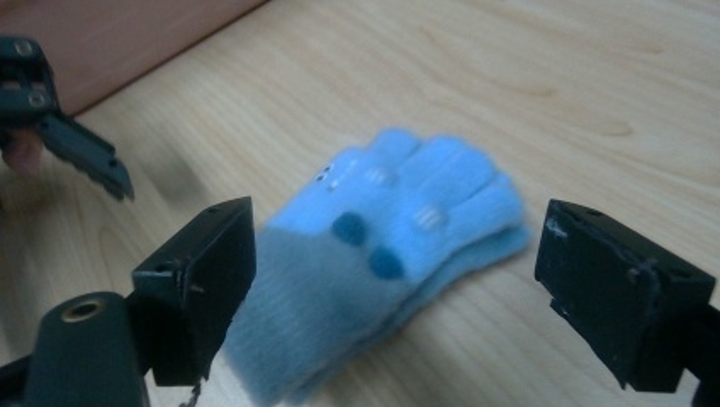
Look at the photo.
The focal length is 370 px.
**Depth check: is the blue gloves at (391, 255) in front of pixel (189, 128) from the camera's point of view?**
Yep.

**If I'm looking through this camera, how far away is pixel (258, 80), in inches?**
9.5 inches or so.

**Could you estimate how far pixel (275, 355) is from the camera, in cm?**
About 11.8 centimetres from the camera.

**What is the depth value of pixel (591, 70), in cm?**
About 20.4 centimetres.

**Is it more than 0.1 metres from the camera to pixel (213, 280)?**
Nope.

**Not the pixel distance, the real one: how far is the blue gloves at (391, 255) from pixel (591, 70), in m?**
The distance is about 0.163 metres.

